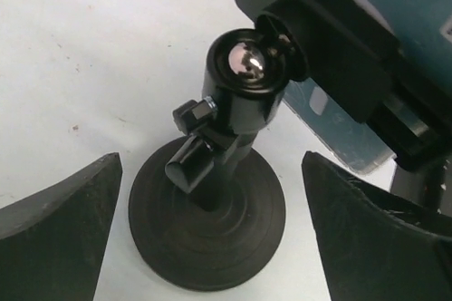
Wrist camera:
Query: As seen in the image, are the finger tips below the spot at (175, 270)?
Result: no
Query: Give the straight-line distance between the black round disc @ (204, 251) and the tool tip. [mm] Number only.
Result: 125
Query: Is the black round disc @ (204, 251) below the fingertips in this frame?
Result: yes
